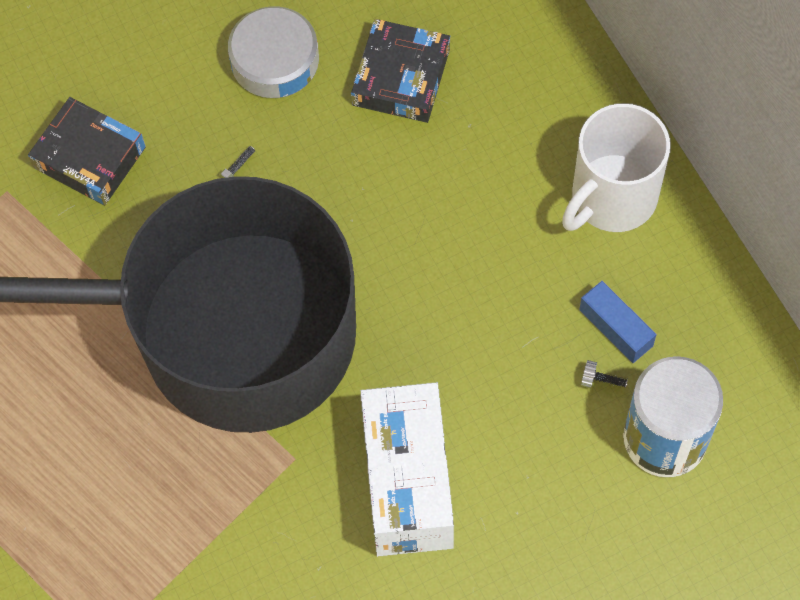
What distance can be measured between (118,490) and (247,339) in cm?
17.8

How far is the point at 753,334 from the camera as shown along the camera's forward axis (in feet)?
5.75

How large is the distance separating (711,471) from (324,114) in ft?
1.63

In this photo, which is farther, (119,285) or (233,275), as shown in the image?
(233,275)

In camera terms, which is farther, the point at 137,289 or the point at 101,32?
the point at 101,32

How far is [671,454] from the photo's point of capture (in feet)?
5.38

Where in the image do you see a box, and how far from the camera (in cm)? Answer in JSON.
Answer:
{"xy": [401, 70], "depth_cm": 183.5}

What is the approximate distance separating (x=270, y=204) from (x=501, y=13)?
1.074 feet

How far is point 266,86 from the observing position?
183.2 cm

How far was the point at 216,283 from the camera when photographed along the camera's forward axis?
5.836 ft

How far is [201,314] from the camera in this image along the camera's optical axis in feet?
5.80

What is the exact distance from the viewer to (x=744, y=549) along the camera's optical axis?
167.7cm

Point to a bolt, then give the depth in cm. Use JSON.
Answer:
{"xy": [602, 377], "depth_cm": 172.4}

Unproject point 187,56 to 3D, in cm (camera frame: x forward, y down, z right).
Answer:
(187.7, -23.5, -20.5)

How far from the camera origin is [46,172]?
1822mm

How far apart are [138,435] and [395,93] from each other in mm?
400

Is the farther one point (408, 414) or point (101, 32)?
point (101, 32)

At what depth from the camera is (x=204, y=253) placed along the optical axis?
5.875 ft

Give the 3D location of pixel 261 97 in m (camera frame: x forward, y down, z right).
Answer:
(1.858, -0.193, -0.132)
